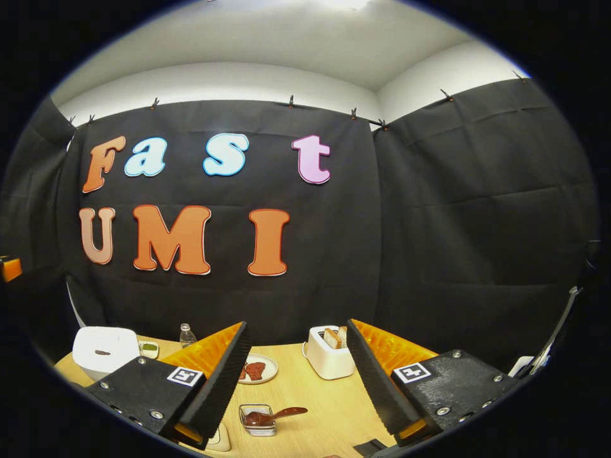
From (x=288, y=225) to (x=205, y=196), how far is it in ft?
1.236

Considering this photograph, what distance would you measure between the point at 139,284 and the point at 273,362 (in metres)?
0.676

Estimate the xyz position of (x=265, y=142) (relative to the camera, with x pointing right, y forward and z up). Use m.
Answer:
(-0.175, 0.837, 0.448)

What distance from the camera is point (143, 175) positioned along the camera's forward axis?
0.659 m

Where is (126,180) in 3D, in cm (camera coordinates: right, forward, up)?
(-79.6, 62.7, 25.8)

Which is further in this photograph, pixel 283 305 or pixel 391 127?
pixel 391 127

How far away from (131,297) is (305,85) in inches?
77.16

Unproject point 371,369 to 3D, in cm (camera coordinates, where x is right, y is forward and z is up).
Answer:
(3.7, 8.0, -8.4)

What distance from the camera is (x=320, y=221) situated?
0.891 m

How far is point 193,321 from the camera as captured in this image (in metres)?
0.707

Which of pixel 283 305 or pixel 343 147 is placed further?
pixel 343 147

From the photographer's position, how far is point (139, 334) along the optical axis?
59.9 cm

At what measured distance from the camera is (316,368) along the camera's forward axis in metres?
0.540

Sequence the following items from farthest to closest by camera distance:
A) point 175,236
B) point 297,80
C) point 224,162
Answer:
point 297,80 → point 224,162 → point 175,236

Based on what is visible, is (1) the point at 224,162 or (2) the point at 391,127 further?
(2) the point at 391,127

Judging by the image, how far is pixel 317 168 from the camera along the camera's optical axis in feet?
2.943

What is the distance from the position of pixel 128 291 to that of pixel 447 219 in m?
1.391

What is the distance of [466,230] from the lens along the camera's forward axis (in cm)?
58.0

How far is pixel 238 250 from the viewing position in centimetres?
78.8

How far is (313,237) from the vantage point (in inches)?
34.56

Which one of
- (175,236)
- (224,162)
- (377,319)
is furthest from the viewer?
(377,319)

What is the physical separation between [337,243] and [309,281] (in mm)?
229

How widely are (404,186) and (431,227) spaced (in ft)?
0.865
